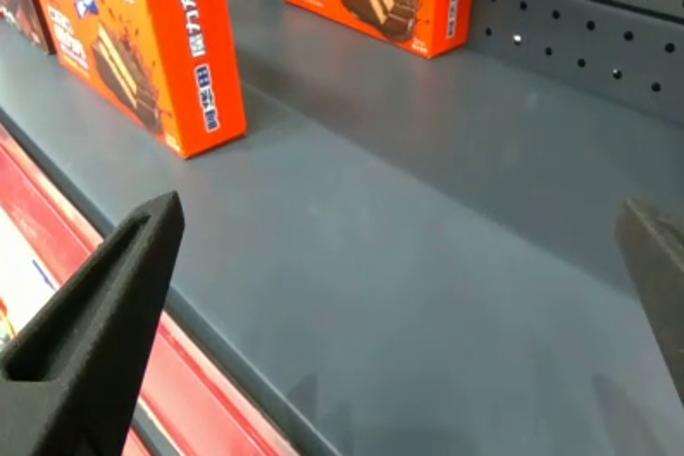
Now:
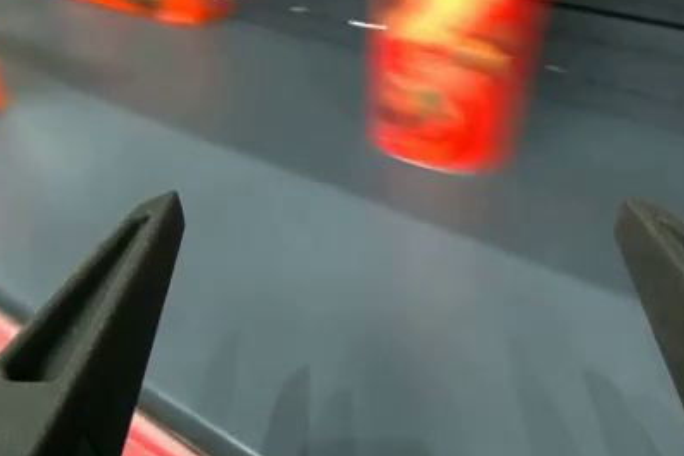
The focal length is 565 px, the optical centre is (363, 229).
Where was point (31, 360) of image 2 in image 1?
on the gripper
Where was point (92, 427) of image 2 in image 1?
on the gripper
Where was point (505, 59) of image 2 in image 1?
out of view
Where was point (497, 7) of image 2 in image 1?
out of view
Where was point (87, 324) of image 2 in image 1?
on the gripper
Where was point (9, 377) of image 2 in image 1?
on the gripper
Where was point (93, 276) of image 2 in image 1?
on the gripper
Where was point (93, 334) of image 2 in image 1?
on the gripper
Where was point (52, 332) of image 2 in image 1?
on the gripper
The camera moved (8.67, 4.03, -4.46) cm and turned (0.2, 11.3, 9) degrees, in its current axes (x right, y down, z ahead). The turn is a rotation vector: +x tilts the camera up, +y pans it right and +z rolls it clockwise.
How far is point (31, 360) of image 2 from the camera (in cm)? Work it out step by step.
Same point in image 1: it moves with the camera, so can't triangulate
Depth ≈ 8.0 cm
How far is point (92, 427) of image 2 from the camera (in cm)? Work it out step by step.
Same point in image 1: it moves with the camera, so can't triangulate
Depth ≈ 7.9 cm
